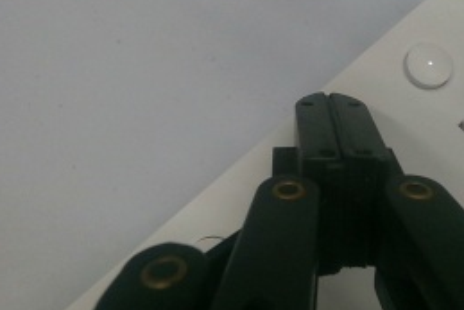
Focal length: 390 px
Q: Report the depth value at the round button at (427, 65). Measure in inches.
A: about 4.6 inches
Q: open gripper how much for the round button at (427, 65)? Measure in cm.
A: about 1.4 centimetres
